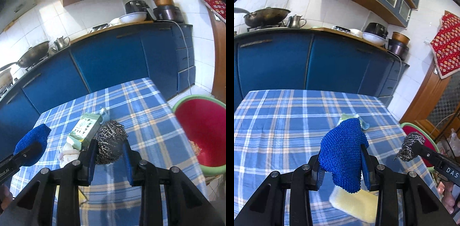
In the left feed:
Answer this for the image: the steel wool scourer seen at (110, 141) closer to the camera than the green paper packet seen at (85, 130)? (yes/no) Yes
Checking: how far is pixel (127, 125) from my camera right now in centimetres? No need to be exact. Roughly 24 centimeters
Let me know the depth of the crumpled white tissue seen at (68, 154). Give it in centimetres. No need to be exact. Roughly 19 centimeters
Depth reading at pixel (100, 41) in centimetres? No need to be exact. Roughly 52 centimeters
How far are the green paper packet seen at (85, 130) and the steel wool scourer seen at (110, 141) from each other in centimetres? No need to be exact. Roughly 14 centimeters
Not the pixel distance, the real one: how far is the crumpled white tissue seen at (68, 154) from pixel (153, 111) in centimetres? No need to be exact. Roughly 22 centimeters
depth check: pixel (153, 111) vs pixel (151, 61), which is farther Pixel (151, 61)
